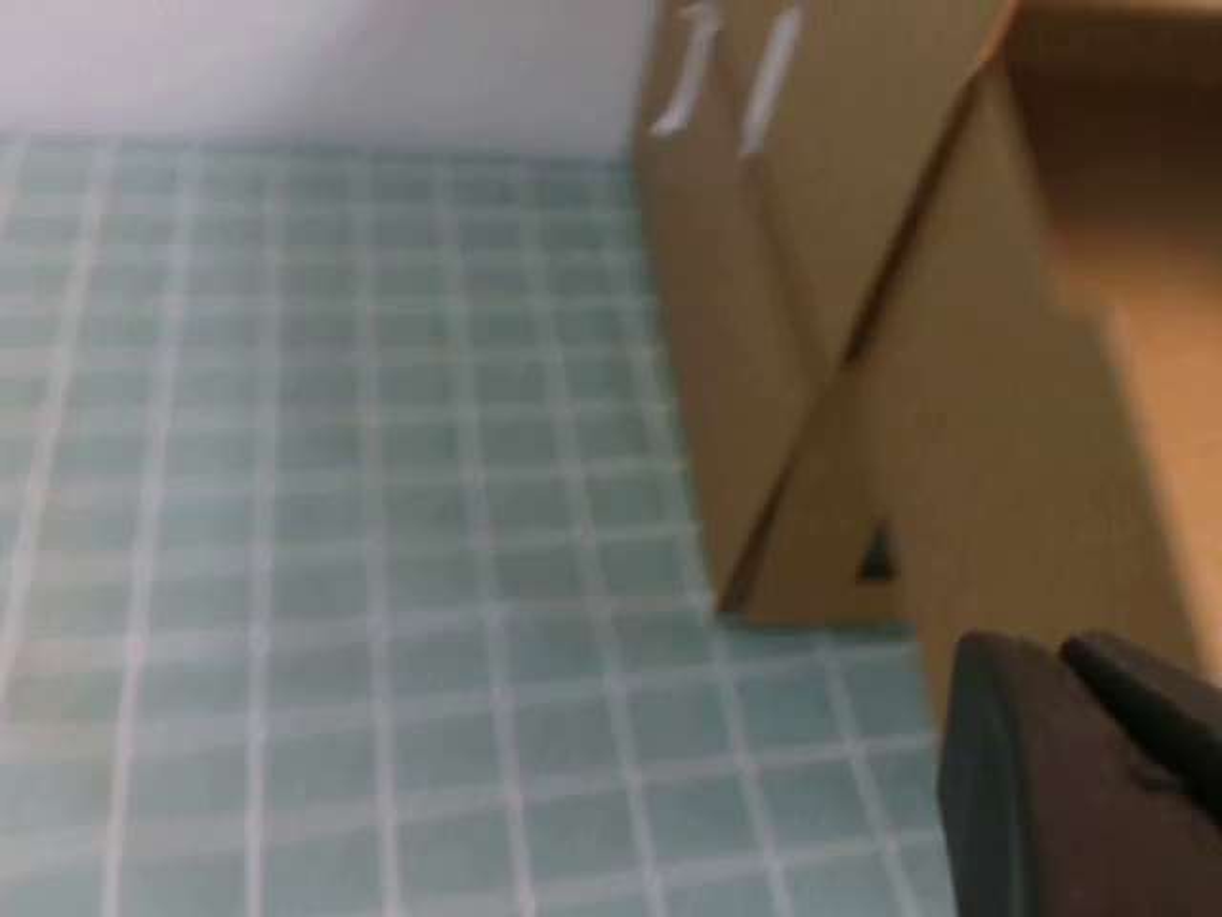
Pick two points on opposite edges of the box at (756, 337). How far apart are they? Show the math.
True span ≈ 25.3 cm
Opposite edges: (706, 74), (810, 622)
Apparent span = √((810 − 706)² + (622 − 74)²) = 558 px
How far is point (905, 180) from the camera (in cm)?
33.9
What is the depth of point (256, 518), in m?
0.51
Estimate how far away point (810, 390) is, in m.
0.40
